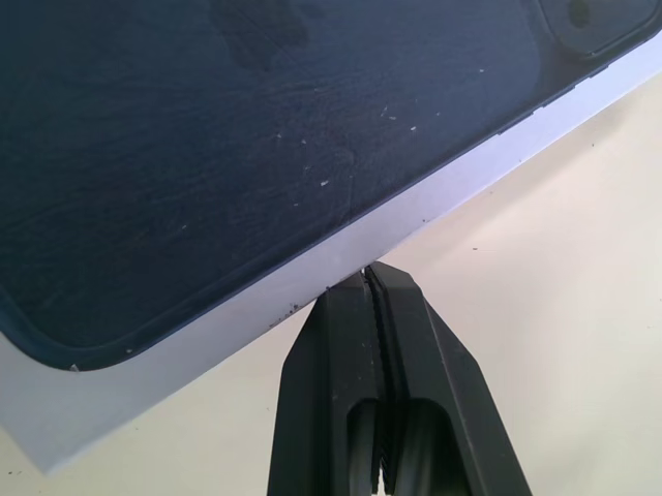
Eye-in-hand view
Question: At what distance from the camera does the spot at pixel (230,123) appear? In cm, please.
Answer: 8.4 cm

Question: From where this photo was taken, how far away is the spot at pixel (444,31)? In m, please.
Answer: 0.097 m

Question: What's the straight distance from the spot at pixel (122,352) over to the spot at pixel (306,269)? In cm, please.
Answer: 3.9 cm

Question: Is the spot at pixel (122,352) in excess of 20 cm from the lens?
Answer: No

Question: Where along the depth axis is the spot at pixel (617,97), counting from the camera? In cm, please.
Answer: 11.0 cm

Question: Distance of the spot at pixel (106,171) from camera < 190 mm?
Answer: Yes

